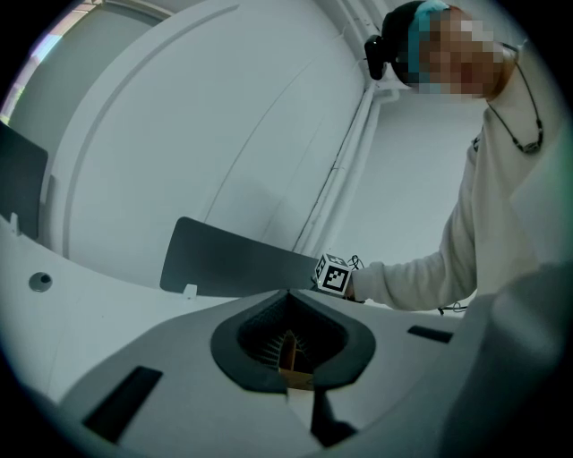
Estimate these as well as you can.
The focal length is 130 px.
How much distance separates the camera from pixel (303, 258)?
67.0 centimetres
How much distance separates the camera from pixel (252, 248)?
45.5 centimetres
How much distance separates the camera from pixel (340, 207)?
88.6 centimetres
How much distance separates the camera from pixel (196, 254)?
34.0 centimetres
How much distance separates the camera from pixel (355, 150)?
94.5 centimetres
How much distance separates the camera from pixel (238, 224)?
52.6 centimetres
